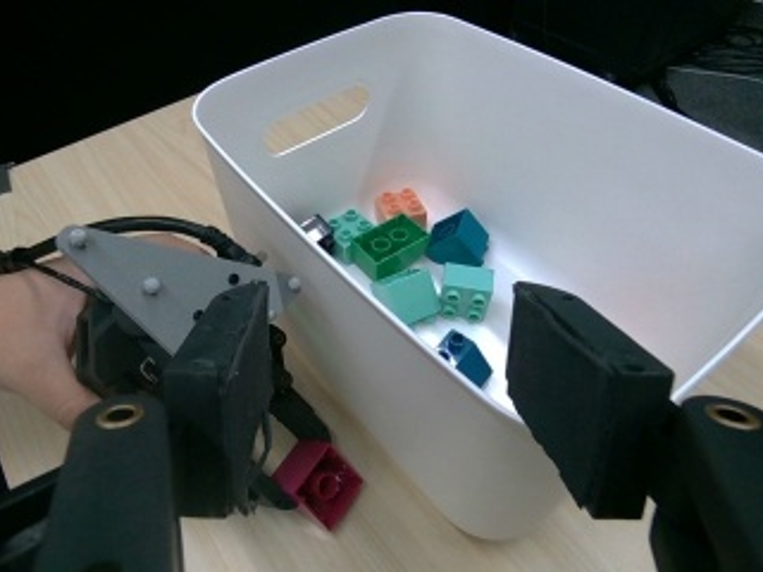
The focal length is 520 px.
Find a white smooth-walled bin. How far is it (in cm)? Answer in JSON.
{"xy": [637, 213], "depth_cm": 28.0}
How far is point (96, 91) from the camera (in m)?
0.994
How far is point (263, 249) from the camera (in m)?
0.269
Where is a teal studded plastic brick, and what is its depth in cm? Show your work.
Position in the image: (389, 246)
Endpoints: (358, 264), (422, 232)
Span in the image = sqrt((422 - 358)^2 + (264 - 232)^2) = 72 px
Physical span: about 5.2 cm
Depth = focal length * physical span / span in the image = 520 * 5.2 / 72 = 37.6 cm
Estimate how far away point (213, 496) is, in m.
0.072
